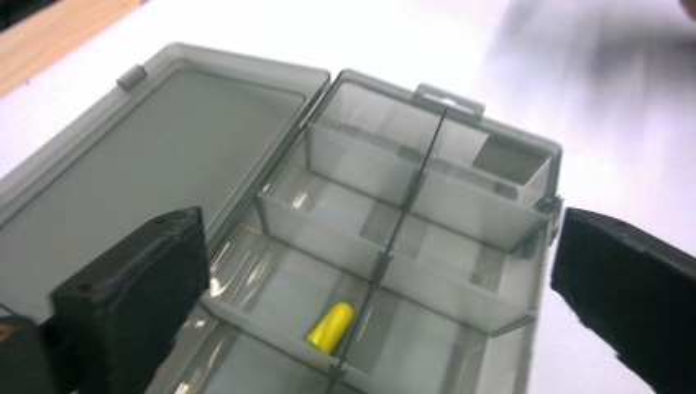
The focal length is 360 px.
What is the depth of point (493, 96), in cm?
27.5
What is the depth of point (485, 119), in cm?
20.5
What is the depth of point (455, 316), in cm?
17.4
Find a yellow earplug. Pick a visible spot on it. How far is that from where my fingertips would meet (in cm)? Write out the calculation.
Where the fingertips would meet: pixel (378, 220), depth ≈ 11.4 cm
Yellow earplug: pixel (330, 325), depth ≈ 16.2 cm
Forward = object depth − fingertip depth = 16.2 − 11.4 = 4.8 cm
Right of the fingertips ≈ -1.7 cm
Down from the fingertips ≈ 5.1 cm
Total distance = √(forward² + right² + down²) = √(4.8² + (-1.7)² + 5.1²) = 7.2 cm
